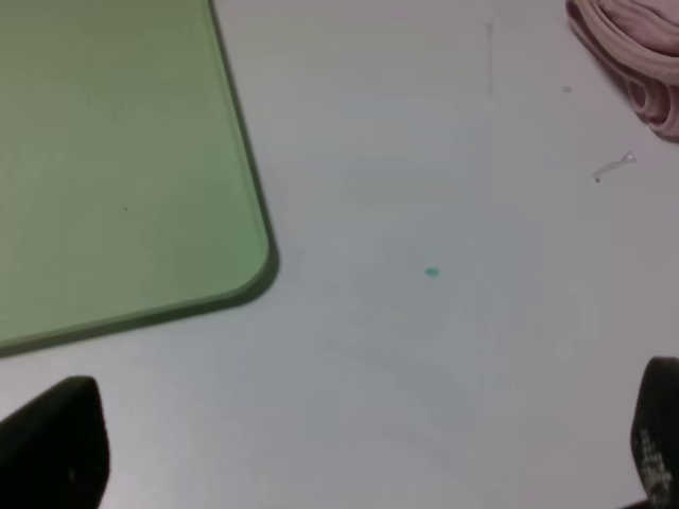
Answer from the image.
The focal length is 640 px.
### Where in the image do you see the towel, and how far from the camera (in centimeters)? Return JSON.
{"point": [633, 47], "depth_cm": 48}

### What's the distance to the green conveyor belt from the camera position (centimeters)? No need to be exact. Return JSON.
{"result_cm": null}

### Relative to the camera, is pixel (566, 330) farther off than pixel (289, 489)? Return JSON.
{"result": true}

